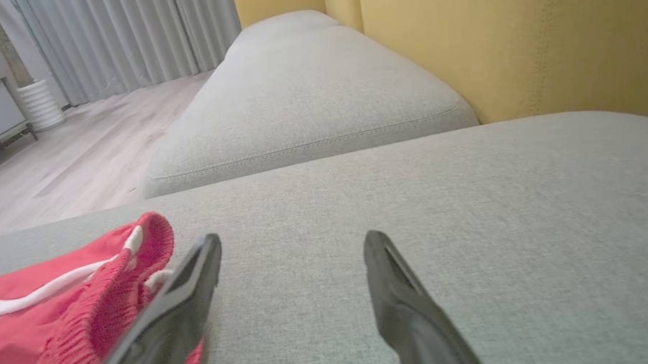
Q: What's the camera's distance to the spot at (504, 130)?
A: about 38.0 cm
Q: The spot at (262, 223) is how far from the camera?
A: about 27.7 cm
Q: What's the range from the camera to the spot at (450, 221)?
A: about 24.4 cm
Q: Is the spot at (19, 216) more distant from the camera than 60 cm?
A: yes
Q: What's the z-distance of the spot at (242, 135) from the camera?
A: about 56.7 cm
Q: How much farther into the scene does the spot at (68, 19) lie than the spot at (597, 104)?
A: about 267.4 cm
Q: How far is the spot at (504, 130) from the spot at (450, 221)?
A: about 18.3 cm
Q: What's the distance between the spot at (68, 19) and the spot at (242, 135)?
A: about 371.1 cm
